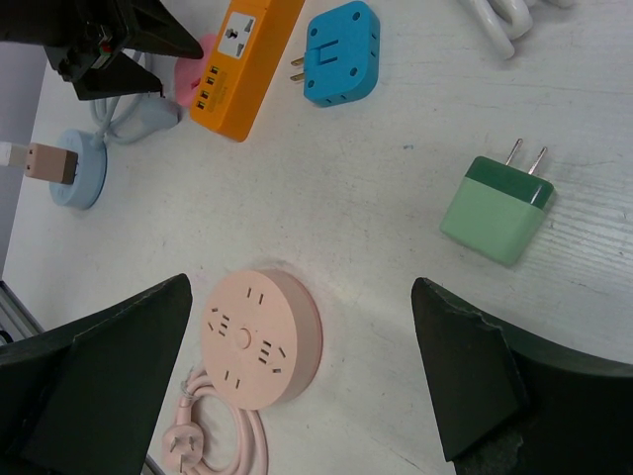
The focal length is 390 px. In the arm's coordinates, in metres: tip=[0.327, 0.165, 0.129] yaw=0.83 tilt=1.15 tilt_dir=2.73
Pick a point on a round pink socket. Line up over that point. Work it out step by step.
Round pink socket: pixel (261, 340)
Going straight down, the gripper lands at: (413, 294)
Error right in the image ≈ -0.102 m
Error up in the image ≈ -0.032 m
Image right, in the arm's axes = (cos(yaw), sin(yaw)) = (cos(0.83), sin(0.83)) = (0.675, 0.738)
Image up, in the arm's axes = (-sin(yaw), cos(yaw)) = (-0.738, 0.675)
Move = error right × image right + error up × image up = -0.102 × (0.675, 0.738) + (-0.032) × (-0.738, 0.675) = (-0.045, -0.097) m
Target = tip + move = (0.327, 0.165) + (-0.045, -0.097) = (0.282, 0.068) m
Distance to move = √((-0.045)² + (-0.097)²) = 0.107 m
Lined up already (within 0.02 m)? 0.107 ≥ 0.02, so no
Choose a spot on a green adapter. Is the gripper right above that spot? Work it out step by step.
Green adapter: pixel (497, 210)
Going straight down, the gripper lands at: (413, 294)
Error right in the image ≈ 0.056 m
Error up in the image ≈ 0.040 m
Image right, in the arm's axes = (cos(yaw), sin(yaw)) = (cos(0.83), sin(0.83)) = (0.675, 0.738)
Image up, in the arm's axes = (-sin(yaw), cos(yaw)) = (-0.738, 0.675)
Move = error right × image right + error up × image up = 0.056 × (0.675, 0.738) + 0.040 × (-0.738, 0.675) = (0.008, 0.068) m
Target = tip + move = (0.327, 0.165) + (0.008, 0.068) = (0.335, 0.233) m
Distance to move = √(0.008² + 0.068²) = 0.068 m
Lined up (within 0.02 m)? 0.068 ≥ 0.02, so no
